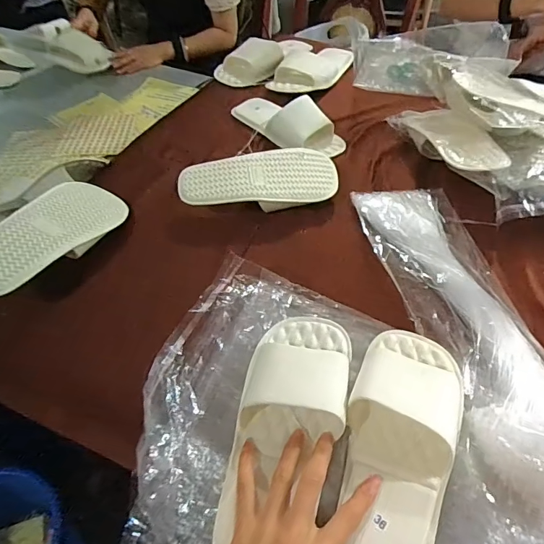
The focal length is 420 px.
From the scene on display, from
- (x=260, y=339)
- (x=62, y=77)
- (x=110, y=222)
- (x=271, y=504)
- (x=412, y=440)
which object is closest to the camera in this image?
(x=271, y=504)

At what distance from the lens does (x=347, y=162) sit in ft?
2.274

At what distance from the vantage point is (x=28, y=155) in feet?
2.757

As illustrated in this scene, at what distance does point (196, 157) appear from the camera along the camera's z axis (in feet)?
2.322

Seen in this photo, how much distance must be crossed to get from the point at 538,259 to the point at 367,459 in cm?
36.9

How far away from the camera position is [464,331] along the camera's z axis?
461 millimetres

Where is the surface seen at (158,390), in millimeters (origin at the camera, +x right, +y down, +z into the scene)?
(-103, 108, 389)

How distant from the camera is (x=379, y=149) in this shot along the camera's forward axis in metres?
0.722

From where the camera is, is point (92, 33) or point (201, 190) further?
point (92, 33)

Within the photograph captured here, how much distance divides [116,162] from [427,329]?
551mm

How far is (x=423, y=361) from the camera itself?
1.409 feet

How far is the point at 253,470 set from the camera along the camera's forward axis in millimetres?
362

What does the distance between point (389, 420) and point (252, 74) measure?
2.461ft

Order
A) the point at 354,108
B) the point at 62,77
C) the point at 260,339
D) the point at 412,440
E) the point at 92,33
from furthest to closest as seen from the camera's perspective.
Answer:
1. the point at 92,33
2. the point at 62,77
3. the point at 354,108
4. the point at 260,339
5. the point at 412,440

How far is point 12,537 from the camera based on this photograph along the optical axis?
89.5cm

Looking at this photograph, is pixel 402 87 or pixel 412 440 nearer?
pixel 412 440

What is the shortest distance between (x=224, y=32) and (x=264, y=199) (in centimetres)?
82.8

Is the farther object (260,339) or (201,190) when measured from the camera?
(201,190)

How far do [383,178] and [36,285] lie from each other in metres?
0.514

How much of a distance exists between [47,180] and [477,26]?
770mm

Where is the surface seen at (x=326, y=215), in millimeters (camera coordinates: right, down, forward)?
(81, -82, 610)

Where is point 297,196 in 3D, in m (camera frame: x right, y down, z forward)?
(0.038, -0.110, 0.612)

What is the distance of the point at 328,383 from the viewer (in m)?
0.387
